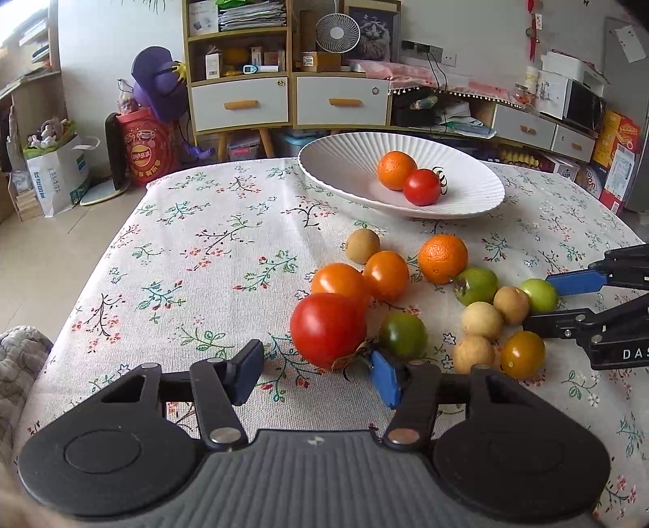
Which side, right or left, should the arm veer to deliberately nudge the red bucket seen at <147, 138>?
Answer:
left
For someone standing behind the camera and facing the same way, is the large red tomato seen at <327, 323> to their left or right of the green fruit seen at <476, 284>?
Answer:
left
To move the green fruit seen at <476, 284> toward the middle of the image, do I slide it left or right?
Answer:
left
